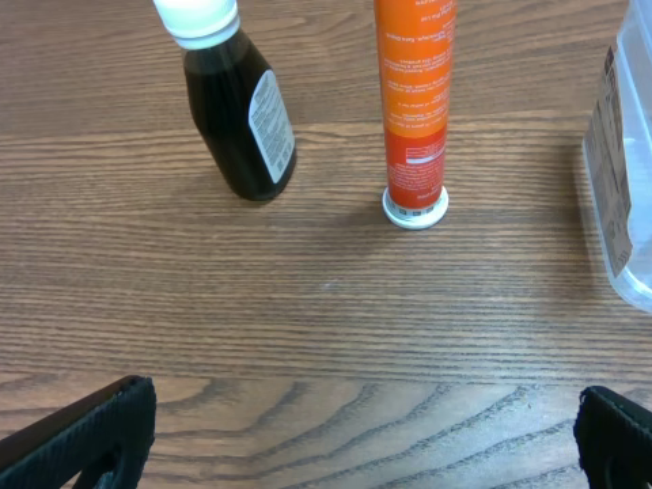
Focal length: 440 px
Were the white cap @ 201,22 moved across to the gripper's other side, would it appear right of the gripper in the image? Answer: yes
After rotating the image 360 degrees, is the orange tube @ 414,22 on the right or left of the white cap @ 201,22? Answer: right
